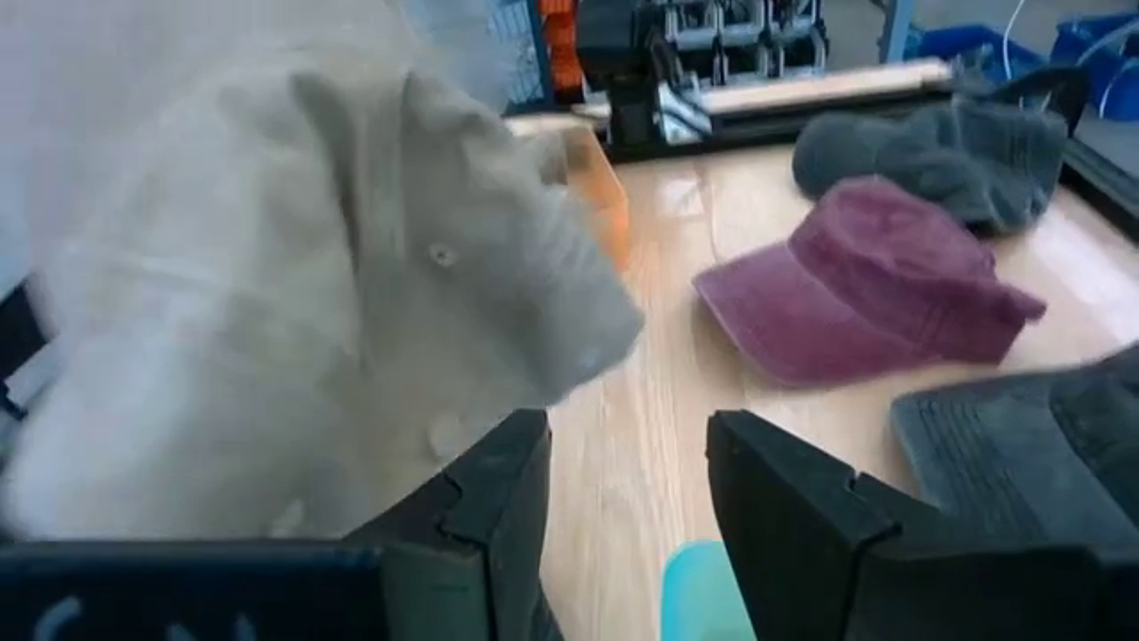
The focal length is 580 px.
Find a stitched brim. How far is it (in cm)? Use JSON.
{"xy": [801, 335], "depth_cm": 36.6}
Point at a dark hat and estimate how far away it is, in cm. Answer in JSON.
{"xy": [970, 154], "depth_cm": 48.2}
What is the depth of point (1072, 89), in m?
0.545
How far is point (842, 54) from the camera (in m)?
2.667
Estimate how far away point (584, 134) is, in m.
0.555
